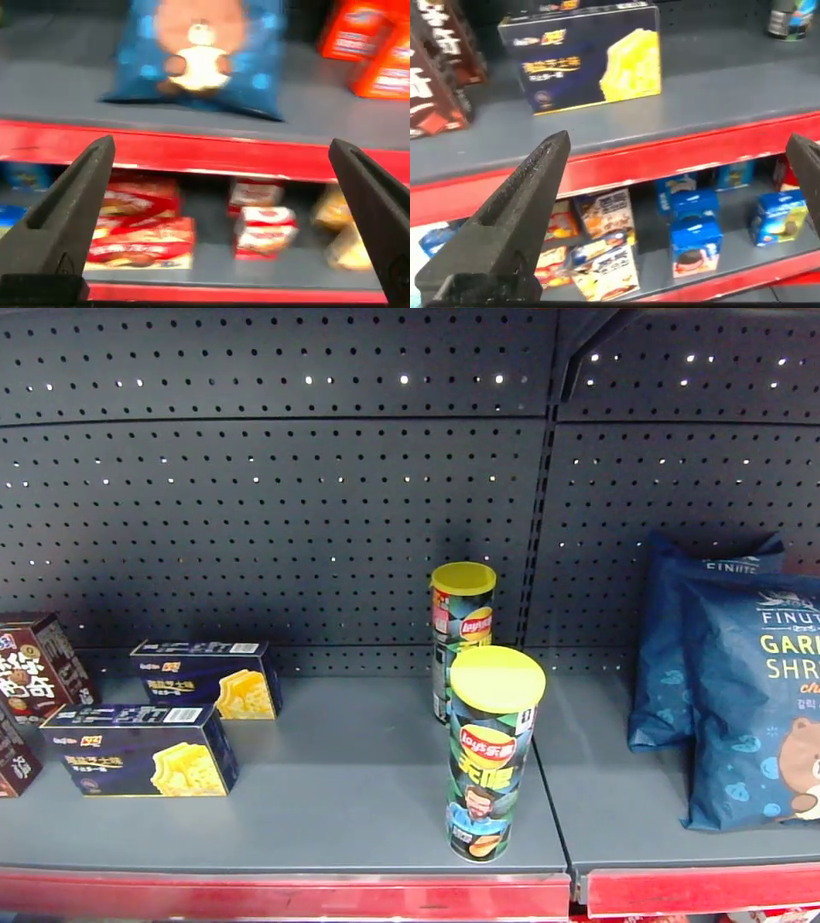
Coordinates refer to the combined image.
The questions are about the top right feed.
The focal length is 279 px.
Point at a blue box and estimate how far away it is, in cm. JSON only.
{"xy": [583, 56], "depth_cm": 28.9}
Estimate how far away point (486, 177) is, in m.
0.257
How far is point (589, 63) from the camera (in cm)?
29.5
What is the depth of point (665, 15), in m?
0.497
